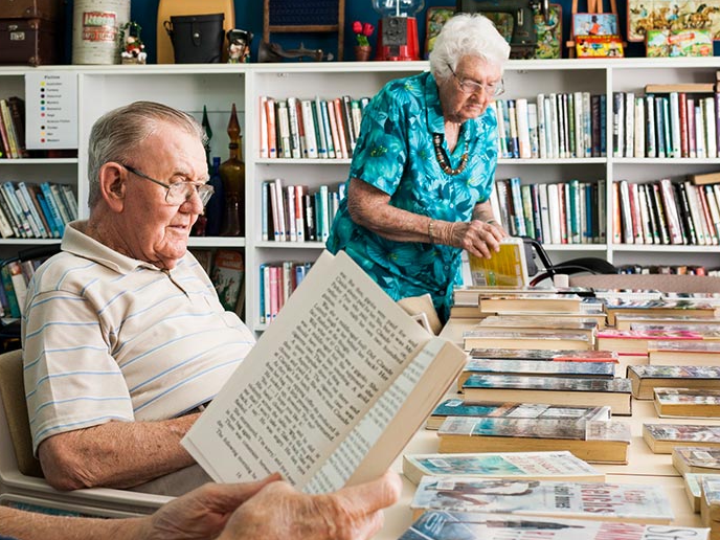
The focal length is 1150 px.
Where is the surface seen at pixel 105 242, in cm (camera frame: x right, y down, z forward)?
(-44, -5, 196)

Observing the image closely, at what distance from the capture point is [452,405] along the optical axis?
1693 mm

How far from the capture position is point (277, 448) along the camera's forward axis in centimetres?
114

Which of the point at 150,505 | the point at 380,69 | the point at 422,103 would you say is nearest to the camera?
the point at 150,505

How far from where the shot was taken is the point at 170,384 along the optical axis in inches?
73.0

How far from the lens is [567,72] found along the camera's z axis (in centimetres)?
530

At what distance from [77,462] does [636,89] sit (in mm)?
4109

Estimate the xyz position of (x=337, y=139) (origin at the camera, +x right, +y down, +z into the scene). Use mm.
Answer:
(-104, -597, 5290)

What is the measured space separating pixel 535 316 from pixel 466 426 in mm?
1298

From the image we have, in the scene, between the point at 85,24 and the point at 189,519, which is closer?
the point at 189,519

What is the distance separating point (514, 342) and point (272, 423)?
49.7 inches

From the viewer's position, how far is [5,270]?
5.08m

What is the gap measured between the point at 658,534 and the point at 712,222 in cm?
433

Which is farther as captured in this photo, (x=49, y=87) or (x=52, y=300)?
(x=49, y=87)

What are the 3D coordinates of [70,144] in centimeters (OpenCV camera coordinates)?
(-134, -58, 531)

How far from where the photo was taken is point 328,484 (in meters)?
1.07

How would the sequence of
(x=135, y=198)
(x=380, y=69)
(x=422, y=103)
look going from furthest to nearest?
1. (x=380, y=69)
2. (x=422, y=103)
3. (x=135, y=198)

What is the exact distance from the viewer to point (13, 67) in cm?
531

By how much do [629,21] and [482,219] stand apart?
6.83ft

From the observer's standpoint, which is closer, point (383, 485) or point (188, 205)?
point (383, 485)

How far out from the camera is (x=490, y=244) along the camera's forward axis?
3183 mm

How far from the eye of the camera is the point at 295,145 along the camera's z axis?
530 centimetres

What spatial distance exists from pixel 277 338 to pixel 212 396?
745 mm
